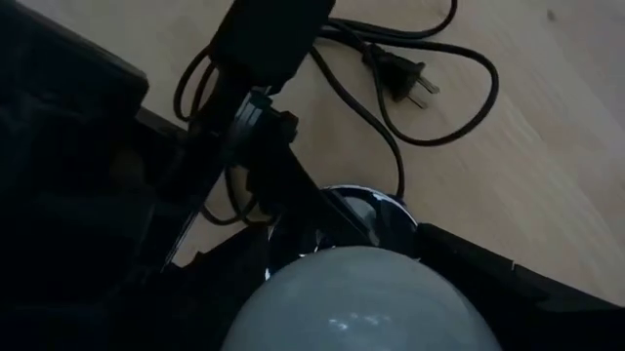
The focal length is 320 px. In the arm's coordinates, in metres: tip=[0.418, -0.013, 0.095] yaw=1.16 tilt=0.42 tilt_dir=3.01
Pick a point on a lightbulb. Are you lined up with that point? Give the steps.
Lightbulb: pixel (361, 302)
Spot straight below the gripper: (344, 231)
Offset right in the image ≈ 0.005 m
Offset up in the image ≈ -0.008 m
Image right, in the arm's axes = (cos(yaw), sin(yaw)) = (cos(1.16), sin(1.16)) = (0.399, 0.917)
Image up, in the arm's axes = (-sin(yaw), cos(yaw)) = (-0.917, 0.399)
Move = offset right × image right + offset up × image up = 0.005 × (0.399, 0.917) + (-0.008) × (-0.917, 0.399) = (0.009, 0.001) m
New position = tip + move = (0.418, -0.013) + (0.009, 0.001) = (0.427, -0.012) m
Length of the move = √(0.009² + 0.001²) = 0.009 m
Lined up (within 0.02 m)? 0.009 < 0.02, so yes
